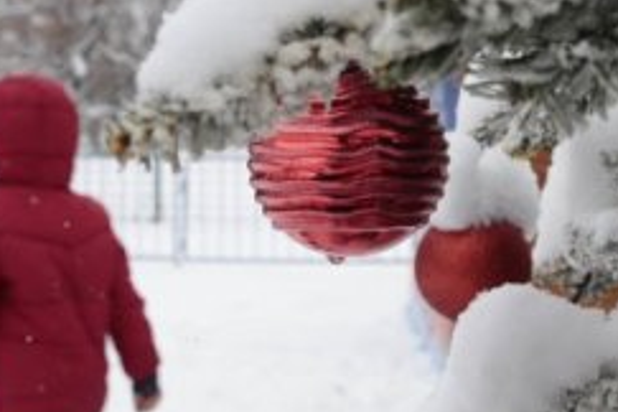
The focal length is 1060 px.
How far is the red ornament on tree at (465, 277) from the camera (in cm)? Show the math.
Opposite edges: (413, 269), (532, 269)
True size ≈ 15.8 cm
Size in pixels = 532 − 413 = 119 px
Depth = focal length × true size / size in pixels = 1060 × 15.8 / 119 = 140.7 cm
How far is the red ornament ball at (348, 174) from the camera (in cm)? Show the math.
Opposite edges: (271, 225), (429, 102)
True size ≈ 19.3 cm
Size in pixels = √((429 − 271)² + (225 − 102)²) = 200 px
Depth = focal length × true size / size in pixels = 1060 × 19.3 / 200 = 102.3 cm
